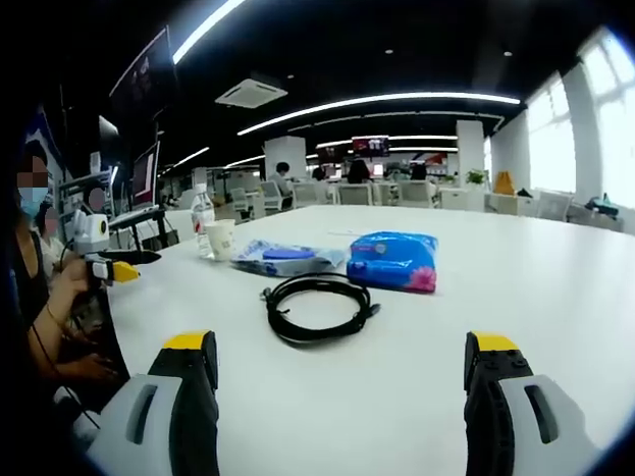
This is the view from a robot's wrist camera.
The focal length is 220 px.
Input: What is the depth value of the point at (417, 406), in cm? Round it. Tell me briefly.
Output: 11 cm or so.
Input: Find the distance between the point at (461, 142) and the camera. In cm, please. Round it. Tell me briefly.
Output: It's about 362 cm away.
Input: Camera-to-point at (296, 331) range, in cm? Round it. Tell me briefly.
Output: Around 21 cm.
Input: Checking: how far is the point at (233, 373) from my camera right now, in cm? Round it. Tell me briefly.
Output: It's 17 cm away.
